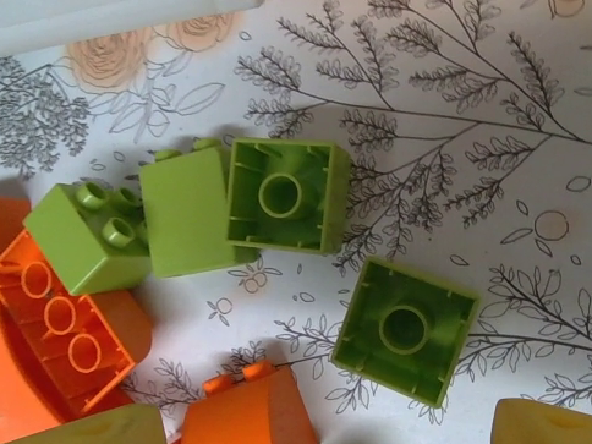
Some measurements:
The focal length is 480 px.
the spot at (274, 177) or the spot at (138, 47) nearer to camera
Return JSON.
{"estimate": "spot at (274, 177)"}
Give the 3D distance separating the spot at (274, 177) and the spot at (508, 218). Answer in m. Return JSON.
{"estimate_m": 0.070}
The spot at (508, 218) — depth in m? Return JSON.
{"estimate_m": 0.138}
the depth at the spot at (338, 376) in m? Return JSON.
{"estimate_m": 0.153}
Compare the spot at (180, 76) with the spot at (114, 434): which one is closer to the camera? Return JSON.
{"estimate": "spot at (114, 434)"}
